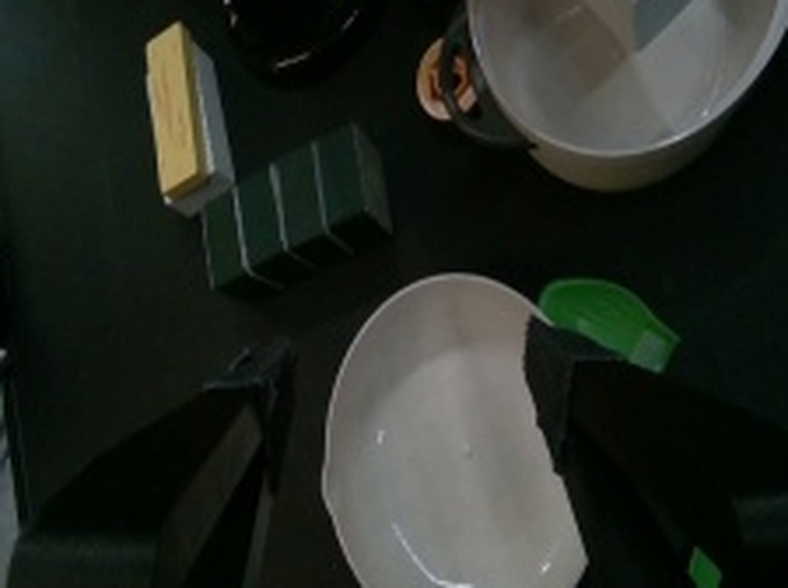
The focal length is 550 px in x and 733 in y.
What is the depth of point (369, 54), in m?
0.314
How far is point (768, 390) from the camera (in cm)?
22.0
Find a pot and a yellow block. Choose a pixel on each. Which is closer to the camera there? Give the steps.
Pot: at (653, 106), depth ~ 25.0 cm
Yellow block: at (183, 120), depth ~ 31.2 cm
Depths: 25.0 < 31.2
Answer: pot
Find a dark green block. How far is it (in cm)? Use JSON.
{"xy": [302, 211], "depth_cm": 26.8}
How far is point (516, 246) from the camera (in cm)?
26.5
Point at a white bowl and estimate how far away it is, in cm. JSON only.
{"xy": [460, 512], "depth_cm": 25.1}
